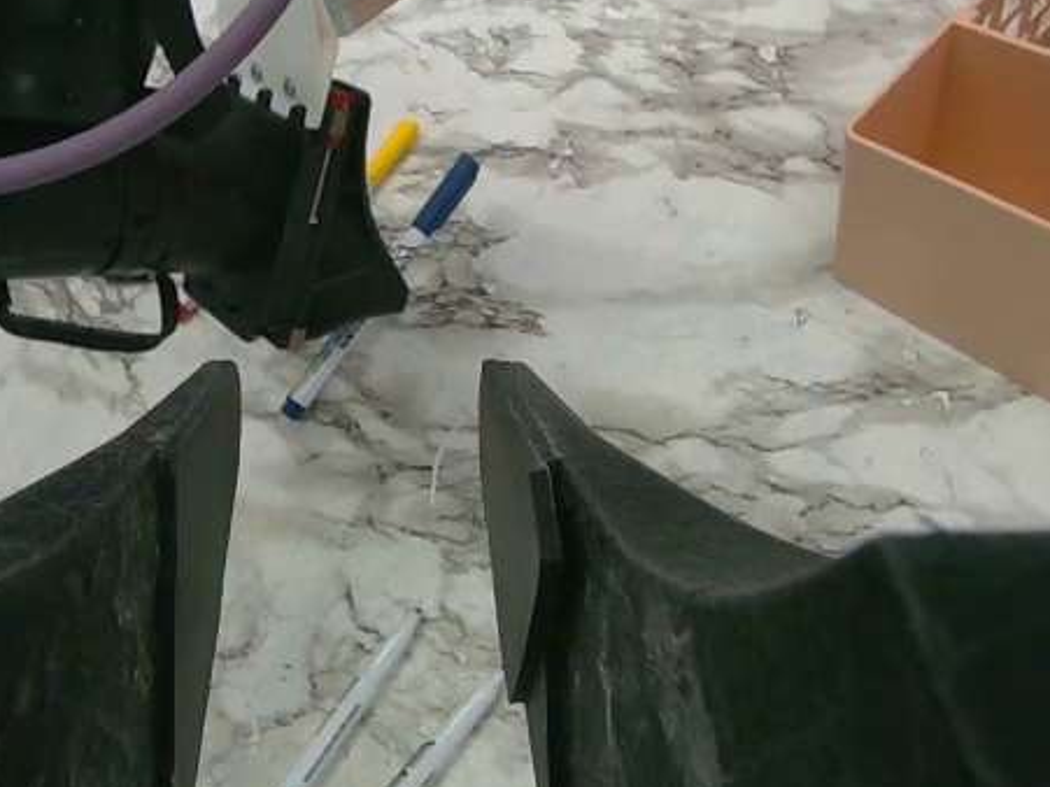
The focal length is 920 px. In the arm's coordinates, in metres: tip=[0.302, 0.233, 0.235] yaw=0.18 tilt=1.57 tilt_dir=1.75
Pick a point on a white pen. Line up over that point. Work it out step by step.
White pen: at (343, 720)
Going straight down, the gripper lands at: (573, 702)
Error right in the image ~ -0.083 m
Error up in the image ~ 0.001 m
Image right, in the arm's axes = (cos(yaw), sin(yaw)) = (cos(0.18), sin(0.18)) = (0.984, 0.179)
Image up, in the arm's axes = (-sin(yaw), cos(yaw)) = (-0.179, 0.984)
Move = error right * image right + error up * image up = -0.083 * (0.984, 0.179) + 0.001 * (-0.179, 0.984) = (-0.082, -0.014) m
New position = tip + move = (0.302, 0.233) + (-0.082, -0.014) = (0.220, 0.219) m
Length of the move = sqrt((-0.082)**2 + (-0.014)**2) = 0.083 m
Lined up already (within 0.02 m)? 0.083 >= 0.02, so no
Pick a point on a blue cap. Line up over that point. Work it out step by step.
Blue cap: at (462, 173)
Going straight down, the gripper lands at: (573, 702)
Error right in the image ~ -0.017 m
Error up in the image ~ 0.222 m
Image right, in the arm's axes = (cos(yaw), sin(yaw)) = (cos(0.18), sin(0.18)) = (0.984, 0.179)
Image up, in the arm's axes = (-sin(yaw), cos(yaw)) = (-0.179, 0.984)
Move = error right * image right + error up * image up = -0.017 * (0.984, 0.179) + 0.222 * (-0.179, 0.984) = (-0.056, 0.215) m
New position = tip + move = (0.302, 0.233) + (-0.056, 0.215) = (0.246, 0.448) m
Length of the move = sqrt((-0.056)**2 + 0.215**2) = 0.222 m
Lined up already (within 0.02 m)? 0.222 >= 0.02, so no
